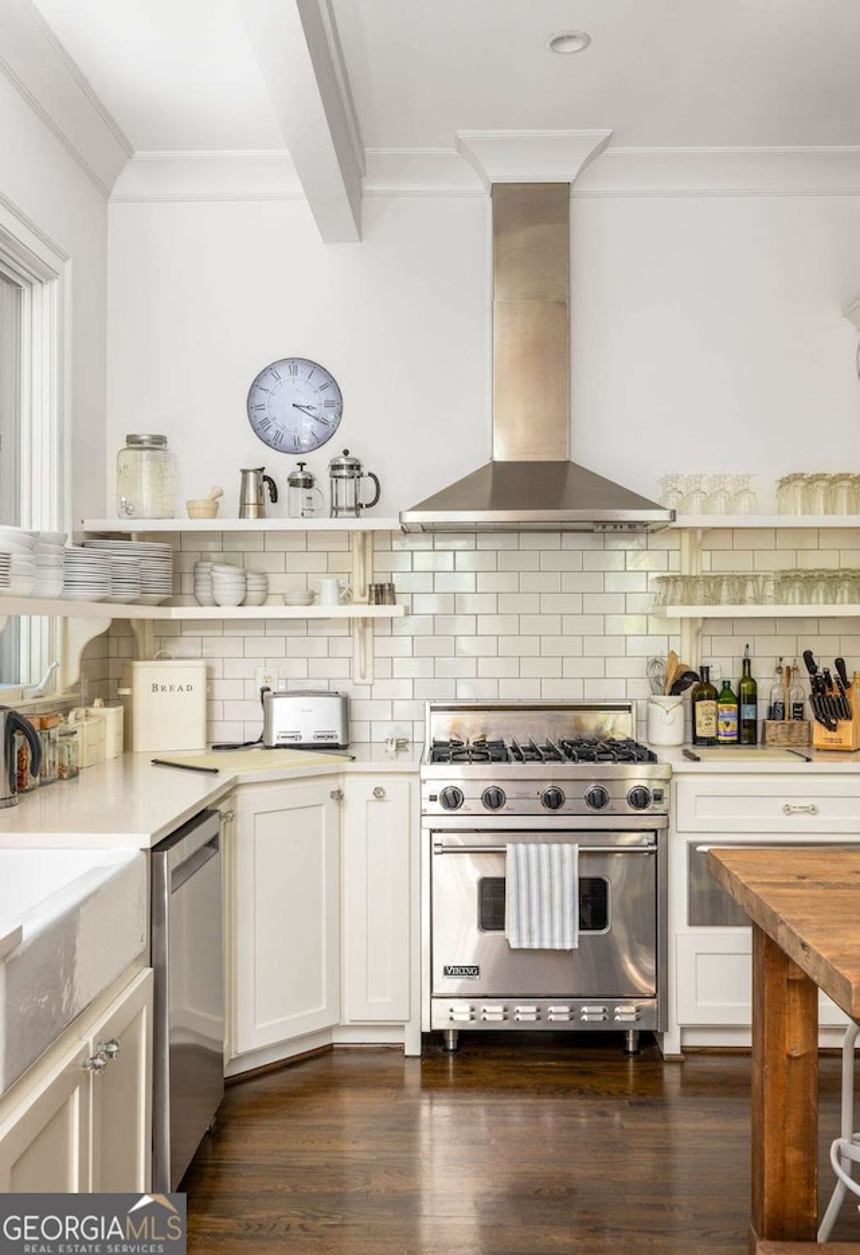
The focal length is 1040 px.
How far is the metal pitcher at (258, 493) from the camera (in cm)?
393.2
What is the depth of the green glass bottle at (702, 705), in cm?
393.6
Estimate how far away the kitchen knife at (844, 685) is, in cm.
383.2
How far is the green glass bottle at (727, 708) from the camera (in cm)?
393.2
